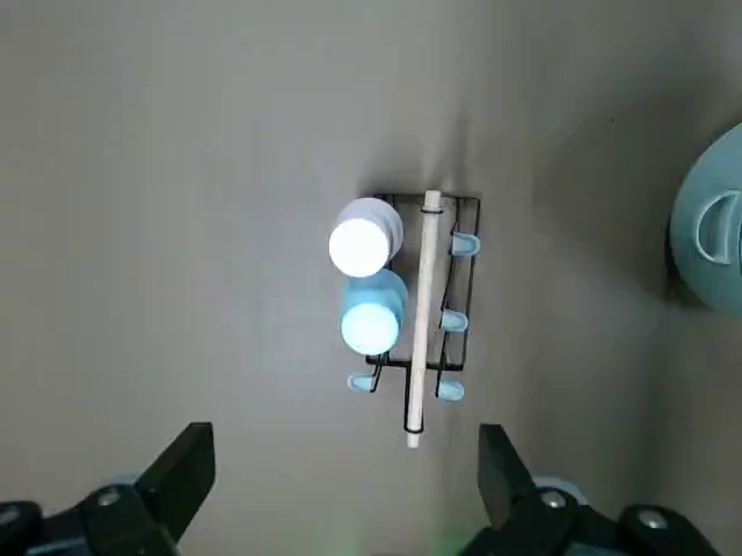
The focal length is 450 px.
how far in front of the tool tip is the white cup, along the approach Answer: 26.8 centimeters.
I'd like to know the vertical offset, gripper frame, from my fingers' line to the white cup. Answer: Up by 5.9 centimeters.
